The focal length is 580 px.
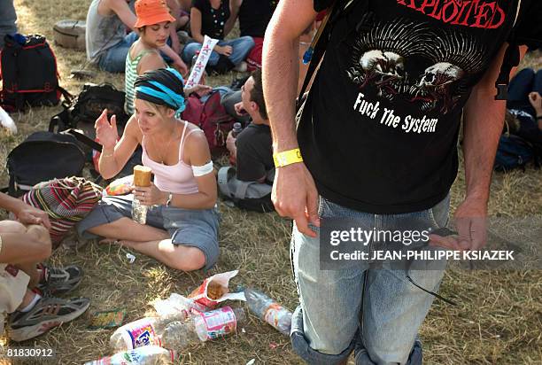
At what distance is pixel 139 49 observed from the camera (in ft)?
15.4

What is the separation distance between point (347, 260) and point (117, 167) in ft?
7.07

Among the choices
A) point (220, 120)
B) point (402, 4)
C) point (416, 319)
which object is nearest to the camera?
point (402, 4)

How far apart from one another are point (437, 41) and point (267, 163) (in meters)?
2.55

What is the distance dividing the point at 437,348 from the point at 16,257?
2136 millimetres

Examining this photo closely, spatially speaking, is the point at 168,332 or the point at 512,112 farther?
the point at 512,112

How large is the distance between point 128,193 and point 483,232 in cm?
255

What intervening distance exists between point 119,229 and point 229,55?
3.32 metres

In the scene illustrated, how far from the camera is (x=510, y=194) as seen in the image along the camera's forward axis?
4.42m

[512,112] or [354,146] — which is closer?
[354,146]

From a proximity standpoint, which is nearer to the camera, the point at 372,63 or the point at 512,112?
the point at 372,63

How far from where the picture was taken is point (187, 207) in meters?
3.51

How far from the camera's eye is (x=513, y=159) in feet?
15.4

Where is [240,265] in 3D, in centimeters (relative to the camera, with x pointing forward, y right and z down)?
(356, -19, 51)

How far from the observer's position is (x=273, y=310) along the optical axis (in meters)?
3.04

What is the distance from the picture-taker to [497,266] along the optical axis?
3.35 m

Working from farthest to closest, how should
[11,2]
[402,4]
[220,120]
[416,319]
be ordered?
[11,2] → [220,120] → [416,319] → [402,4]

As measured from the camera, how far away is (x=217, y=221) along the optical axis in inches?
146

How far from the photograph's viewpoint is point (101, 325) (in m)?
2.99

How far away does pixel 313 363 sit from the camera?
2064mm

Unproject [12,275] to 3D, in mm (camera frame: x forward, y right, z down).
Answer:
(2842, -1271, 456)

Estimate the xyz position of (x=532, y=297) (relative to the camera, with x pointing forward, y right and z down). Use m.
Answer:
(3.35, 1.52, 0.67)

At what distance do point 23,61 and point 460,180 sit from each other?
390 centimetres
